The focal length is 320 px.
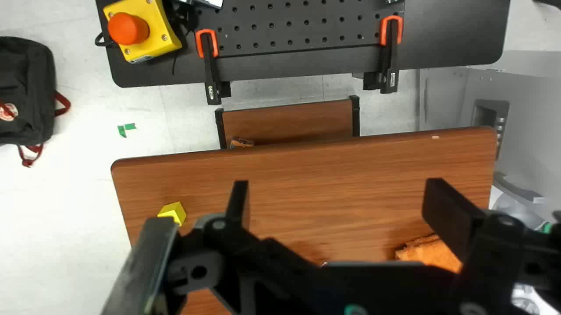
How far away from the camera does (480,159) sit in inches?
19.34

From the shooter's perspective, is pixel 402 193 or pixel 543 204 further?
pixel 543 204

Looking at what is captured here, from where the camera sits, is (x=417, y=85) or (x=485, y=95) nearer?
(x=485, y=95)

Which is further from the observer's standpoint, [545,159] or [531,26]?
[531,26]

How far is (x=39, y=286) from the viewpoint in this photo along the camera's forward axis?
1501 millimetres

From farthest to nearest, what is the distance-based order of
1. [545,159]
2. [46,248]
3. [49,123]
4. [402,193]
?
[46,248] → [49,123] → [545,159] → [402,193]

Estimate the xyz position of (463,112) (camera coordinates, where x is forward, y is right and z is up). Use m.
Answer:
(0.853, 0.481, 0.124)

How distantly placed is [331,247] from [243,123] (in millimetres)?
721

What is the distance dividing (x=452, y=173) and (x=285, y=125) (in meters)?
0.73

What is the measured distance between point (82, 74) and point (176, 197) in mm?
943

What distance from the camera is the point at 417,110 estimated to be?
117.5 cm

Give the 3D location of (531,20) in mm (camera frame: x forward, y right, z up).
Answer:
(1064, 826, 457)

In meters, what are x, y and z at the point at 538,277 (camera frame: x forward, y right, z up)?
(0.114, 0.091, -0.042)

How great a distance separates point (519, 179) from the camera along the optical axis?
668 millimetres

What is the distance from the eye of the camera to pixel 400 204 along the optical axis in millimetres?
513

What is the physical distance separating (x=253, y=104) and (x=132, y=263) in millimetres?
1114

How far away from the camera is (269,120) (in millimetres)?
1160

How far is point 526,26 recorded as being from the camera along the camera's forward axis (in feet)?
3.51

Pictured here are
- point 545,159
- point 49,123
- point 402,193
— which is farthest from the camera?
point 49,123

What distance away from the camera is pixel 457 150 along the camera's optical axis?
0.48 metres

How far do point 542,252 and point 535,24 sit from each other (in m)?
1.31

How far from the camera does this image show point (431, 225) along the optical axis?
0.510 ft

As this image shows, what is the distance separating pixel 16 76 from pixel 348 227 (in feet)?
3.88
